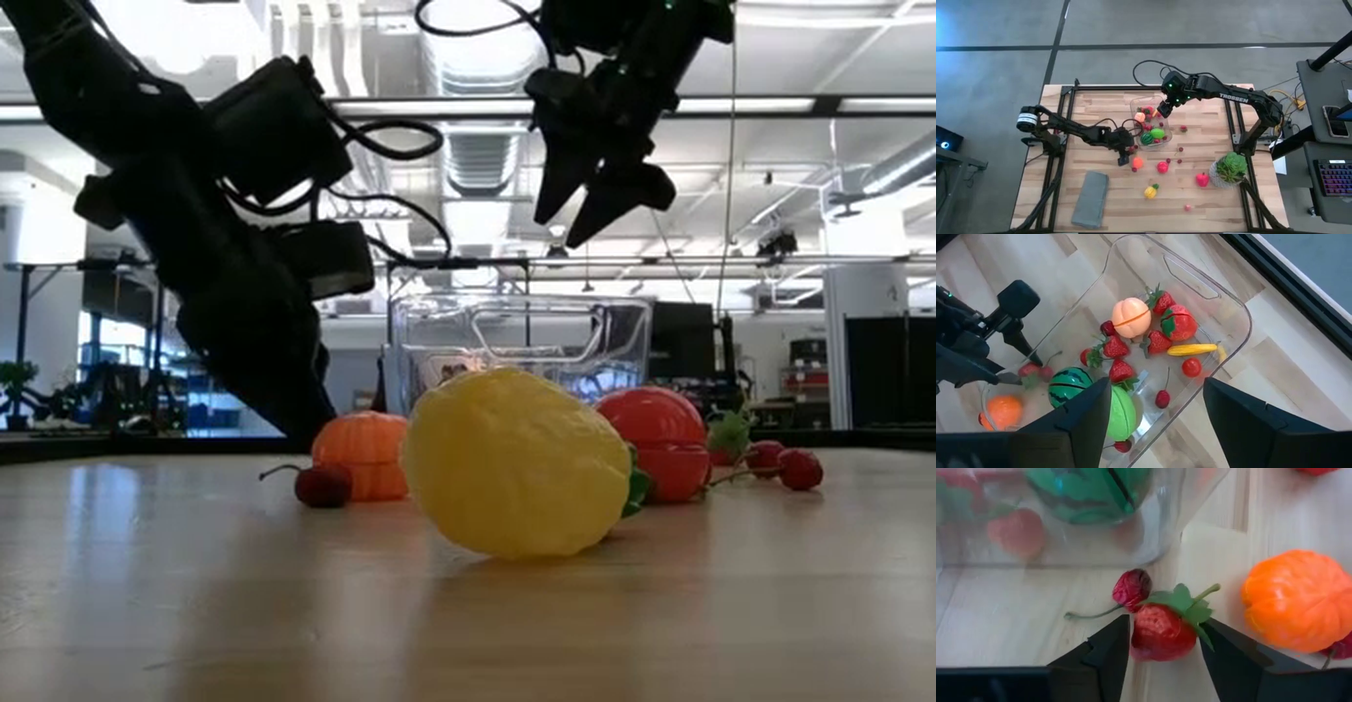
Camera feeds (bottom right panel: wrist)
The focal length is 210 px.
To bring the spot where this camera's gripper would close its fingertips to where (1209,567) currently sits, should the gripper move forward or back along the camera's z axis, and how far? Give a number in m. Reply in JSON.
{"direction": "forward", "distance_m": 0.021}

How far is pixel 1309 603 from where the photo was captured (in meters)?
0.094

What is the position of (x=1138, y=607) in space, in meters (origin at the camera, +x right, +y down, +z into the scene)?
(-0.004, 0.011, 0.111)

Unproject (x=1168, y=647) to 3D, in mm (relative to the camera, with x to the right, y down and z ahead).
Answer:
(10, 27, 93)

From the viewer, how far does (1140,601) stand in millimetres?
111

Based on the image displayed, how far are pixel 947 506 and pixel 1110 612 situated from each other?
119 mm

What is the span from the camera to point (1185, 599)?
99mm

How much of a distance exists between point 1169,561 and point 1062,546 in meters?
0.065

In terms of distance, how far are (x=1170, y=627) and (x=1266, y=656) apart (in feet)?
0.126

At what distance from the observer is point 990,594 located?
116mm

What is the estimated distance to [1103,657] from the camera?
6.3cm

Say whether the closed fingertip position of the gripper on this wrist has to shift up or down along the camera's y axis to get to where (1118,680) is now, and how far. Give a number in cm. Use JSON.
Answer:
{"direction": "down", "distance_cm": 1.7}

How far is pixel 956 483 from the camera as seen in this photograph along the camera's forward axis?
130 mm

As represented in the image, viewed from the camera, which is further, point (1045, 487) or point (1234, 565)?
point (1234, 565)

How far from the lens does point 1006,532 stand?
12.5 cm

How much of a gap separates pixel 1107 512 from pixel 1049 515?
5.9 centimetres

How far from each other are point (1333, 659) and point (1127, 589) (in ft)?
0.400

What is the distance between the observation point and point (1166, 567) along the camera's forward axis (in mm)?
129

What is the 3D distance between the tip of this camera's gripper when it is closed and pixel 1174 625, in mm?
17

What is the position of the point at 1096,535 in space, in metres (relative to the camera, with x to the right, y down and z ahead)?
(-0.030, -0.032, 0.129)

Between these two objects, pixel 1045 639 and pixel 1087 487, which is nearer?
pixel 1087 487

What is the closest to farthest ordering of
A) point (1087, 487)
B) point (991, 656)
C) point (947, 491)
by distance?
point (1087, 487), point (991, 656), point (947, 491)

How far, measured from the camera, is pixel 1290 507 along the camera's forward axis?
0.486 ft

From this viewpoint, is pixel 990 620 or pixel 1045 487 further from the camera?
pixel 990 620

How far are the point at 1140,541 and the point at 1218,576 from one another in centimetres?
5.3

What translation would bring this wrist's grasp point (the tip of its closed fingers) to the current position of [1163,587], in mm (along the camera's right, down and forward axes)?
(1, -19, 16)

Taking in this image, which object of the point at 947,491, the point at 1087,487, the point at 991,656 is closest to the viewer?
the point at 1087,487
